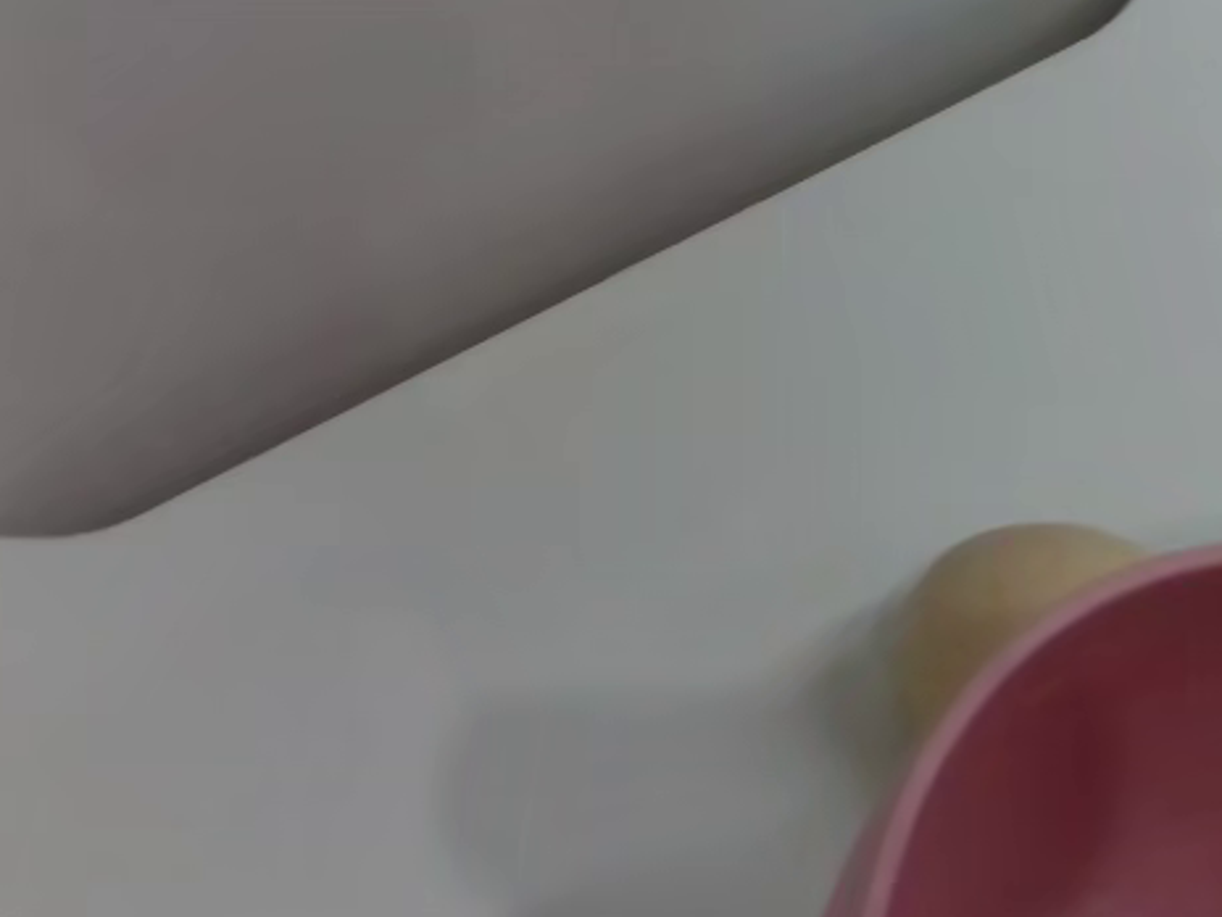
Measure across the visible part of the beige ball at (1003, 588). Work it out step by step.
Physical size ≈ 4.9 cm
Edges: (890, 683), (1079, 527)
Size in pixels = sqrt((1079 - 890)^2 + (683 - 527)^2) = 245 px
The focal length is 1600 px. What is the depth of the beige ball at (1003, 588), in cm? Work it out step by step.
Distance from the camera = focal length * physical size / size in pixels = 1600 * 4.9 / 245 = 32.0 cm
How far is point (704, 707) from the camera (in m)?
0.358
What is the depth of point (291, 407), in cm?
45.7
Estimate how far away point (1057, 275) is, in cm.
41.3
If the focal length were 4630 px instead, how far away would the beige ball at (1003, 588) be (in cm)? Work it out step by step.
Distance from the camera = focal length * physical size / size in pixels = 4630 * 4.9 / 245 = 92.6 cm
